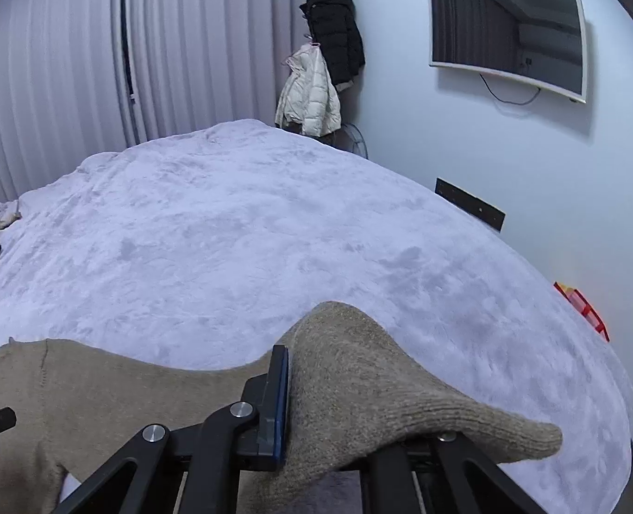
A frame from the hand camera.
<question>how about pixel 475,78, is it farther than 400 mm from the camera
Write 1 for yes and 0 for no.</question>
<answer>1</answer>
<question>how about pixel 118,401, is it farther than 400 mm from the camera
Write 1 for yes and 0 for no.</question>
<answer>0</answer>
<question>how about pixel 72,154, is it farther than 500 mm from the camera
Write 1 for yes and 0 for no.</question>
<answer>1</answer>
<question>how about pixel 232,427, is it farther than 40 mm from the camera
Write 1 for yes and 0 for no.</question>
<answer>1</answer>
